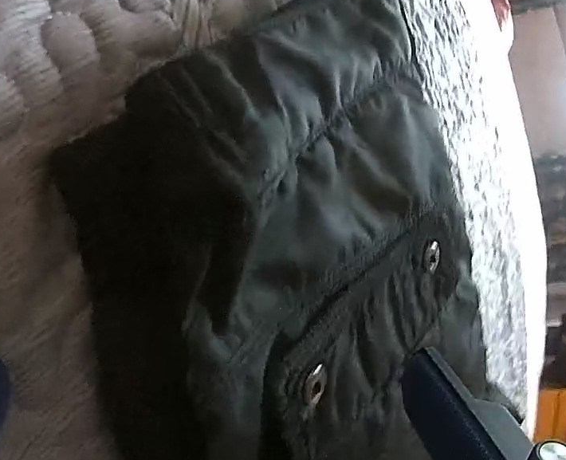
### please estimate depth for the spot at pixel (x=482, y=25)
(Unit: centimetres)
85.3 cm.

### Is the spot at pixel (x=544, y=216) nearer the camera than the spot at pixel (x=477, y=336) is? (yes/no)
No.

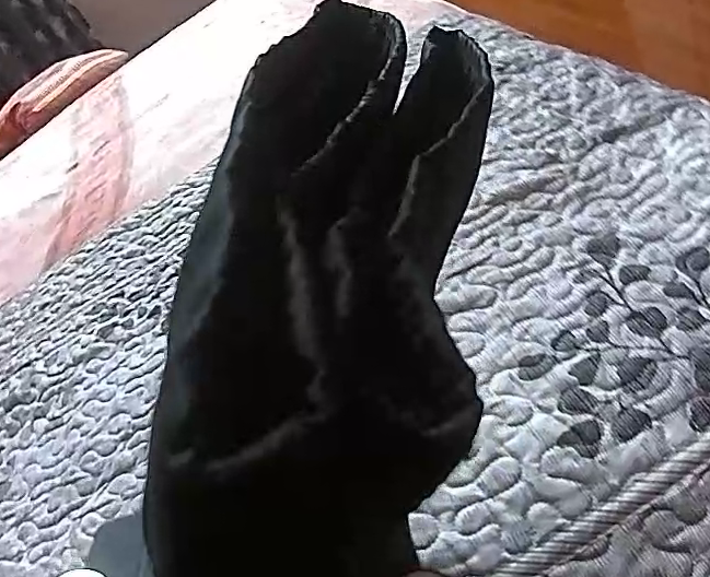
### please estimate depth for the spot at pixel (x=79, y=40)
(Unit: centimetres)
289.0 cm.

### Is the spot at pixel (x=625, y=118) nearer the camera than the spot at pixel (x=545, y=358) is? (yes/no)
No.

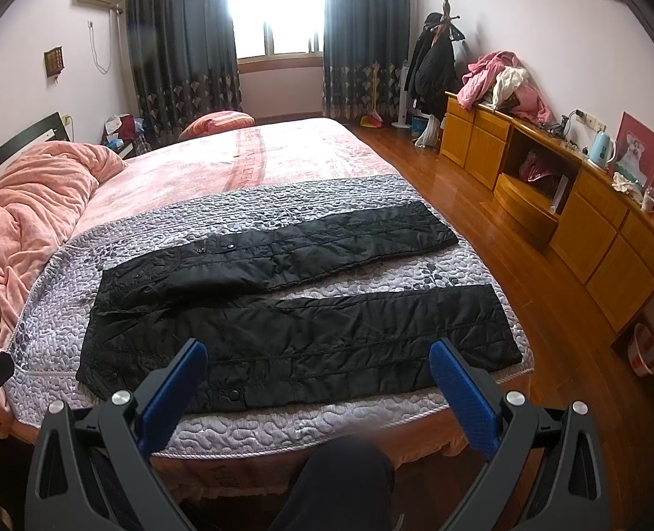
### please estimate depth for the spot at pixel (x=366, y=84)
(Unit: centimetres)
290.0 cm.

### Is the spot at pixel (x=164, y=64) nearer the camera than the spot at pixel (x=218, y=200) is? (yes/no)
No.

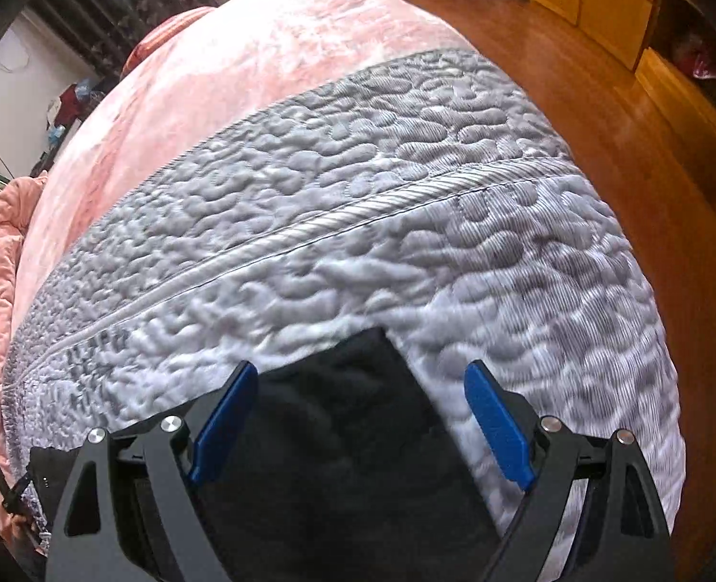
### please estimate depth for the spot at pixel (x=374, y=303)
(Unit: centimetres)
15.0 cm.

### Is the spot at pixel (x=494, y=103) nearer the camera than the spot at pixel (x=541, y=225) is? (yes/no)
No.

